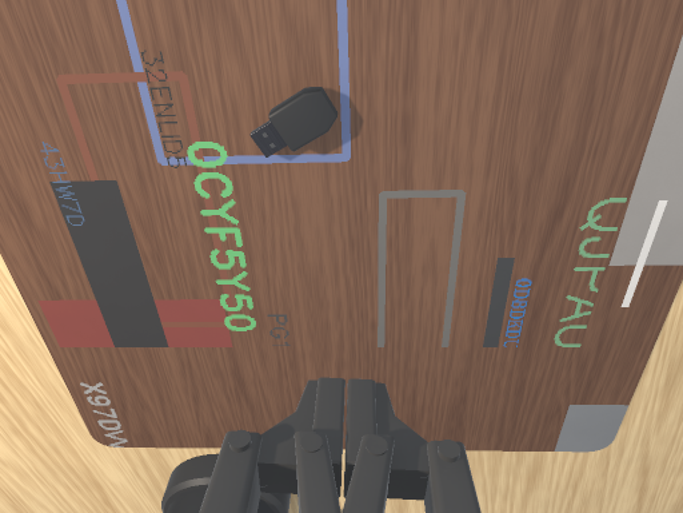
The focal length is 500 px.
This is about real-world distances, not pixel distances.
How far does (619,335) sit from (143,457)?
317 mm

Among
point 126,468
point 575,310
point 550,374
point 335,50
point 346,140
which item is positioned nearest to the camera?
point 335,50

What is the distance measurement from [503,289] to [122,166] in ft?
0.637

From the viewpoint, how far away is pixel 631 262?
0.800 feet

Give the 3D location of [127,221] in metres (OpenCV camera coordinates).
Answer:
(-0.104, -0.017, 0.241)

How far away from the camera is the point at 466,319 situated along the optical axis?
0.268m

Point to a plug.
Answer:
[296,122]

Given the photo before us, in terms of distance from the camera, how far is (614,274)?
24.8 centimetres

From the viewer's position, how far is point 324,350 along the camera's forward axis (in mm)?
284

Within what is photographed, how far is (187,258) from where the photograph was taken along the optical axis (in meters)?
0.252

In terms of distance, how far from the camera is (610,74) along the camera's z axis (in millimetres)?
196

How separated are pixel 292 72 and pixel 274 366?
6.63 inches

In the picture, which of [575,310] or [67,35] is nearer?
[67,35]

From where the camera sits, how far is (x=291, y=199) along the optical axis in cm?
23.1

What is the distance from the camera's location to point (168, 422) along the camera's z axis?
32.6 centimetres

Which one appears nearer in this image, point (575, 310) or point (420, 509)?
point (575, 310)

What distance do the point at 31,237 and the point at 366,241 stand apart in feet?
0.549

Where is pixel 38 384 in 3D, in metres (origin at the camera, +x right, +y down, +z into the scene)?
(-0.190, 0.080, 0.310)
